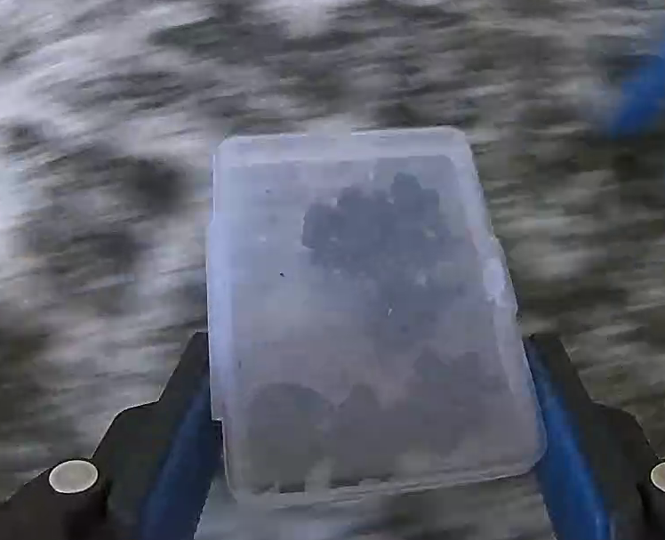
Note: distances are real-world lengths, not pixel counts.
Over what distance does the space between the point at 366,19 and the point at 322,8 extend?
0.048ft

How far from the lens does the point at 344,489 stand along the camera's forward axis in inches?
3.74

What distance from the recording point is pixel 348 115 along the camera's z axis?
5.84 inches

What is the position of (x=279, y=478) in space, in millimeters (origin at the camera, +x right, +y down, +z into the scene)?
(-9, 36, 96)

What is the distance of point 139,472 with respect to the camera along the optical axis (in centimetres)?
7.9

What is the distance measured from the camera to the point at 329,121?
0.148 meters

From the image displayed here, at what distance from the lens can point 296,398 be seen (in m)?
0.098

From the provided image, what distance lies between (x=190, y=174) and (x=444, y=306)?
0.076 m

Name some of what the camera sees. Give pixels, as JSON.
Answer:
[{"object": "clear plastic box", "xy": [367, 310]}, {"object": "black-and-white patterned cloth", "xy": [69, 104]}]

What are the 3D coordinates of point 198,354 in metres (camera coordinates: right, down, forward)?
(-0.024, 0.016, 0.105)

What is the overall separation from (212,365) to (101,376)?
0.141 feet

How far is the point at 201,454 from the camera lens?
0.092 metres

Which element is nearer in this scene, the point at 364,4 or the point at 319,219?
the point at 319,219

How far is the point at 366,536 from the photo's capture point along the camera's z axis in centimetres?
11.5

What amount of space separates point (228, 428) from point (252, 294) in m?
0.024

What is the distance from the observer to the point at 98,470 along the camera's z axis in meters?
0.079

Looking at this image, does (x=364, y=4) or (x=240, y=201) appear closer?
(x=240, y=201)
